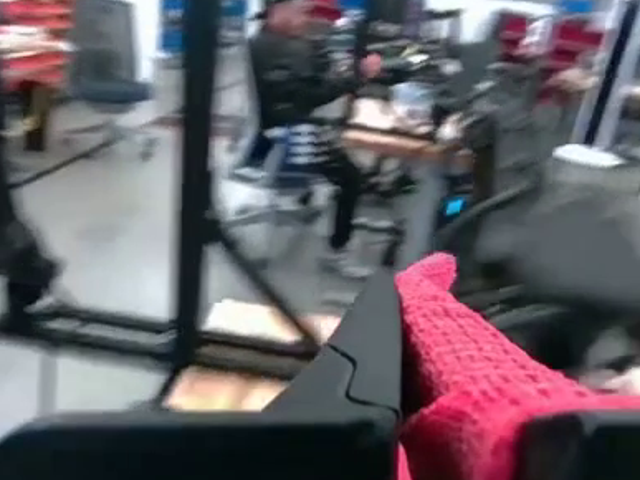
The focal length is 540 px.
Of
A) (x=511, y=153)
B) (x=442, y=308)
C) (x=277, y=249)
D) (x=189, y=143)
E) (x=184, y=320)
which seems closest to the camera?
(x=442, y=308)

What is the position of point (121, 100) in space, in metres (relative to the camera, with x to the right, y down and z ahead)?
(-1.412, -0.999, 3.782)

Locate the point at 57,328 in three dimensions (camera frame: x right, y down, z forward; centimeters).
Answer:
(-37.6, 12.6, 77.7)

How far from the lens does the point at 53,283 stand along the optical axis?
0.786m

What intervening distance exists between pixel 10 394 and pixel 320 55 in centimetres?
184.3

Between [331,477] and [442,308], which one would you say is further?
[442,308]

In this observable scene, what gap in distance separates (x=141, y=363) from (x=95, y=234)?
2279 mm

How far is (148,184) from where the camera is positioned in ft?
11.619

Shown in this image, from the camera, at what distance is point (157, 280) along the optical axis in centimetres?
248.4

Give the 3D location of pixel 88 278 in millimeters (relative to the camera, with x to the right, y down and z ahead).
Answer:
(-1040, 172, 2431)

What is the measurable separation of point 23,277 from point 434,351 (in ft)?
2.573

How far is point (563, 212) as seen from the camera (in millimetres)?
255

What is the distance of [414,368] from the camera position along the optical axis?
0.267 ft

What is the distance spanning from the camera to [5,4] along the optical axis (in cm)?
370.9

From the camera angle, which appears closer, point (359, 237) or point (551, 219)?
point (551, 219)

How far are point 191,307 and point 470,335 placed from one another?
2.268ft

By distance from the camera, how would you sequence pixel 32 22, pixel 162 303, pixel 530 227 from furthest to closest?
pixel 32 22 > pixel 162 303 > pixel 530 227

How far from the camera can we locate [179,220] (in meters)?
0.677

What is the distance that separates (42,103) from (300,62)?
223.6 cm

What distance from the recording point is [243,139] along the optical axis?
253.7 cm

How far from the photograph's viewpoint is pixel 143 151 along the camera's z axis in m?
4.158

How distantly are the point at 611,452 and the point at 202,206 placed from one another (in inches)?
25.96
